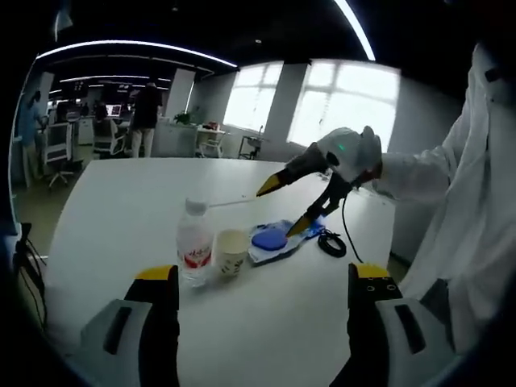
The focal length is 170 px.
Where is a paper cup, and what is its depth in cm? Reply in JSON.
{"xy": [234, 242], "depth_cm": 30.6}
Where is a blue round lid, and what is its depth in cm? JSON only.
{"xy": [272, 239], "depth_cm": 45.3}
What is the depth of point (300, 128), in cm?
288.5
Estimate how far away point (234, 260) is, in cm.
28.8
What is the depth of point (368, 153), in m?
0.19
